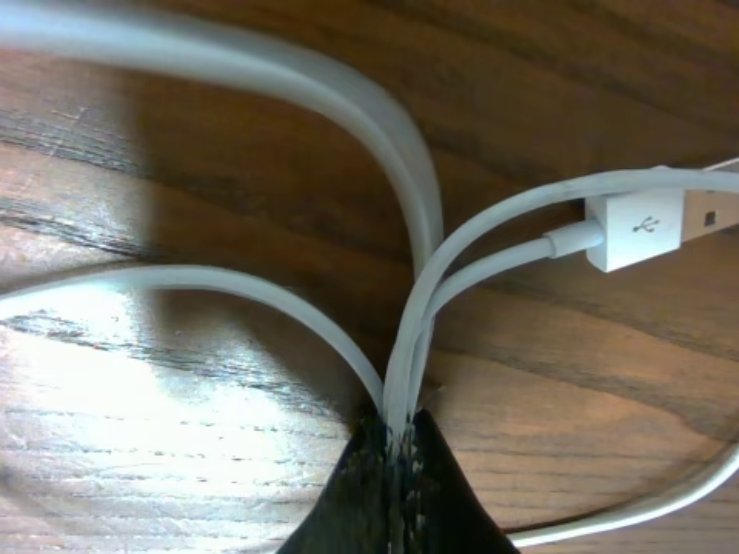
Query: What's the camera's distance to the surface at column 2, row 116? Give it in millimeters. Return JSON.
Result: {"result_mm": 61}
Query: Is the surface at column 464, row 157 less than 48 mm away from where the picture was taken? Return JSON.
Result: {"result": false}
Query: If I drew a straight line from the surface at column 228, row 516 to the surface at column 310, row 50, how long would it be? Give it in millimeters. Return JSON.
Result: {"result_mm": 86}
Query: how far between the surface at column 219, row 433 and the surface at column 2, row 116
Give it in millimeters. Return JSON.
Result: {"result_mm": 58}
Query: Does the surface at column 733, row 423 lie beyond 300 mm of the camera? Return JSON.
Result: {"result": false}
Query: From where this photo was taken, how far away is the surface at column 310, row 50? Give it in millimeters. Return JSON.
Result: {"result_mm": 63}
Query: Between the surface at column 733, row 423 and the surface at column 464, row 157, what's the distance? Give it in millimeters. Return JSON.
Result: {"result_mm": 94}
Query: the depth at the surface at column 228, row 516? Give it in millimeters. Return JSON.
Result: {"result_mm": 99}
